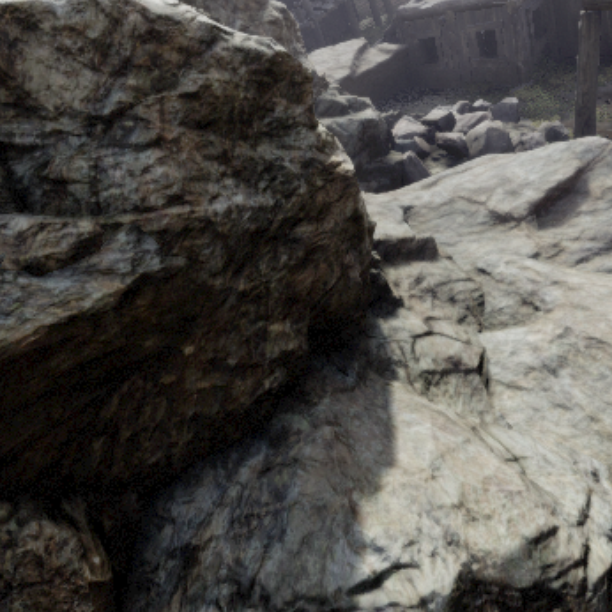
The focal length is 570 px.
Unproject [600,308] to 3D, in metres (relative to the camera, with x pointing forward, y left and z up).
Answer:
(6.63, -3.61, -0.02)

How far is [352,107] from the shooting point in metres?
12.3

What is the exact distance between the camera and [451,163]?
1309 centimetres

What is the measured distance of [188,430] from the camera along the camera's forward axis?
437 centimetres

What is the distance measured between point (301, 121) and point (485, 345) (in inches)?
147

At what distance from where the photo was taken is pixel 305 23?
2237 cm

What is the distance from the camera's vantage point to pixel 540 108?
51.5 feet

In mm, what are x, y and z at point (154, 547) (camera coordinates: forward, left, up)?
(4033, 962, -1551)

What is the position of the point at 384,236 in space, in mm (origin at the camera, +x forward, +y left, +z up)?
(7932, -1151, 1023)

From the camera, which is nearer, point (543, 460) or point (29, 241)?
point (29, 241)

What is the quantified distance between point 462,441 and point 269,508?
169cm

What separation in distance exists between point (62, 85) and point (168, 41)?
80 cm

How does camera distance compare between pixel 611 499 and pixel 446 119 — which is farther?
pixel 446 119

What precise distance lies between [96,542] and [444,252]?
646 cm

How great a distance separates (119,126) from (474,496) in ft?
11.8

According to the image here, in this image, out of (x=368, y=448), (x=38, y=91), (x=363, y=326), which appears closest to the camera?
(x=38, y=91)

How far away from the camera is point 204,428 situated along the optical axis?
14.6 ft

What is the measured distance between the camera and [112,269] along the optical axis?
11.4ft

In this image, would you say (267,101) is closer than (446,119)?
Yes

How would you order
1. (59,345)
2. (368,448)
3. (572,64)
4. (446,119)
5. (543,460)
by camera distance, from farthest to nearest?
(572,64) > (446,119) > (543,460) > (368,448) > (59,345)

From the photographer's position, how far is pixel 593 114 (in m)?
11.4

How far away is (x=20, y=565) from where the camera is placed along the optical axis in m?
3.42

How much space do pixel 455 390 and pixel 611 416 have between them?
1.57m
